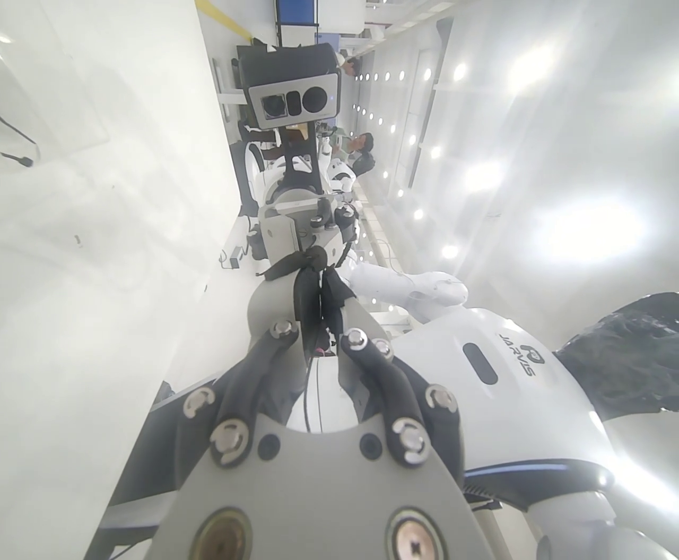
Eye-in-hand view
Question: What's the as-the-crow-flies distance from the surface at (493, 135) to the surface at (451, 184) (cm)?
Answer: 99.6 centimetres.

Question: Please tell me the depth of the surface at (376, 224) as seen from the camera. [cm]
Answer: 643.4 centimetres.

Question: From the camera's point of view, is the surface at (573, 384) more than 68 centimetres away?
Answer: No.

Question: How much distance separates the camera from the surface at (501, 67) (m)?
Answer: 3.776 metres.

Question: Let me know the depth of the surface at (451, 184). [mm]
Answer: 4778 millimetres.

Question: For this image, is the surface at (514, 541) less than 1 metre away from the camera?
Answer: No.

